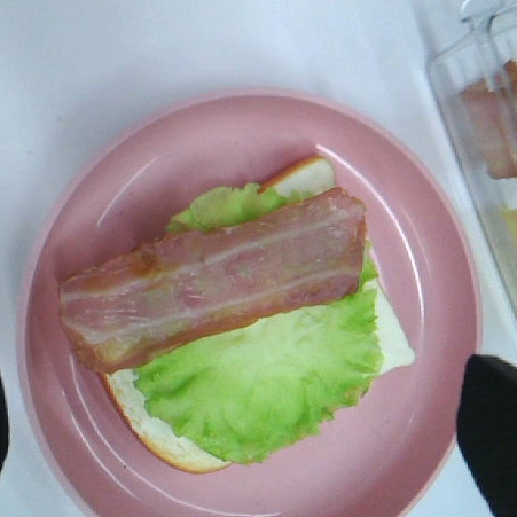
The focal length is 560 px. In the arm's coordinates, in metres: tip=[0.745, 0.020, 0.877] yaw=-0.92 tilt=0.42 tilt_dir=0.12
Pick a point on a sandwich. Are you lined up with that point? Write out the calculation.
Sandwich: at (243, 326)
Spot straight below the gripper: (167, 328)
Gap right in the image ≈ 0.031 m
Gap up in the image ≈ 0.000 m
Image right, in the arm's axes = (cos(yaw), sin(yaw)) = (cos(-0.92), sin(-0.92)) = (0.606, -0.796)
Image up, in the arm's axes = (-sin(yaw), cos(yaw)) = (0.796, 0.606)
Move = gap right * image right + gap up * image up = 0.031 * (0.606, -0.796) + 0.000 * (0.796, 0.606) = (0.019, -0.025) m
New position = tip + move = (0.745, 0.020) + (0.019, -0.025) = (0.764, -0.005) m
Length of the move = sqrt(0.019^2 + (-0.025)^2) = 0.031 m
Lined up (within 0.02 m)? 0.031 >= 0.02, so no
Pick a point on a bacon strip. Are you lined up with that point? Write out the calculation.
Bacon strip: at (190, 286)
Spot straight below the gripper: (167, 328)
Gap right in the image ≈ 0.008 m
Gap up in the image ≈ 0.018 m
Image right, in the arm's axes = (cos(yaw), sin(yaw)) = (cos(-0.92), sin(-0.92)) = (0.606, -0.796)
Image up, in the arm's axes = (-sin(yaw), cos(yaw)) = (0.796, 0.606)
Move = gap right * image right + gap up * image up = 0.008 * (0.606, -0.796) + 0.018 * (0.796, 0.606) = (0.019, 0.005) m
New position = tip + move = (0.745, 0.020) + (0.019, 0.005) = (0.764, 0.025) m
Length of the move = sqrt(0.019^2 + 0.005^2) = 0.01965 m
Lined up (within 0.02 m)? 0.01965 < 0.02, so yes
